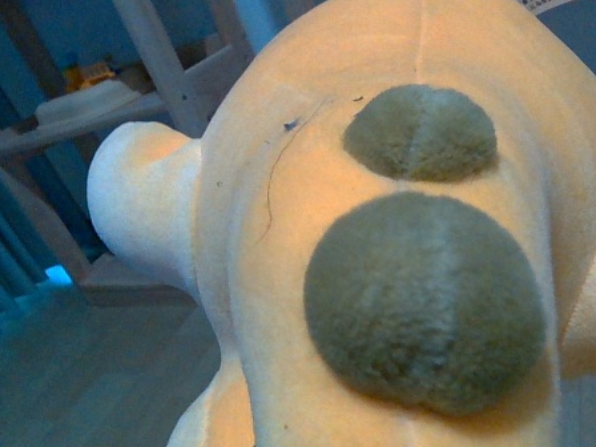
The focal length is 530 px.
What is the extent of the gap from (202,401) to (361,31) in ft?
0.290

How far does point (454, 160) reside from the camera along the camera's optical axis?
0.065 metres

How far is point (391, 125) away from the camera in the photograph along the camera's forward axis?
6.8 cm

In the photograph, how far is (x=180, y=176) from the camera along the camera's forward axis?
0.131 metres

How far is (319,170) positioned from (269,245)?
0.46 inches

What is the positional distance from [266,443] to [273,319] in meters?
0.015

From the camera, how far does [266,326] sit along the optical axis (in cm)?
6.7

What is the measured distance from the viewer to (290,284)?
2.57 inches

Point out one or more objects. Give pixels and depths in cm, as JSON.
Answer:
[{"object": "plush dinosaur", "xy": [297, 213], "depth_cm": 6.9}]

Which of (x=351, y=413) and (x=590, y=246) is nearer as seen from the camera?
(x=351, y=413)

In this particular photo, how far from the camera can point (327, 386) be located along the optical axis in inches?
2.40

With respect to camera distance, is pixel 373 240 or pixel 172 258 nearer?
pixel 373 240

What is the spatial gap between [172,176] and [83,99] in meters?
1.013

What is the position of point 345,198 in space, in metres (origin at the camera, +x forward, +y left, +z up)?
(0.066, -0.006, 0.003)

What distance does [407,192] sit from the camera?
0.064 meters

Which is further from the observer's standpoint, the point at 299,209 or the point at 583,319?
the point at 583,319

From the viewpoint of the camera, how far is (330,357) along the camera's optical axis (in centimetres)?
6.0

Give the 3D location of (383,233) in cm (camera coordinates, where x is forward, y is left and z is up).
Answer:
(6.0, -1.0, -0.1)
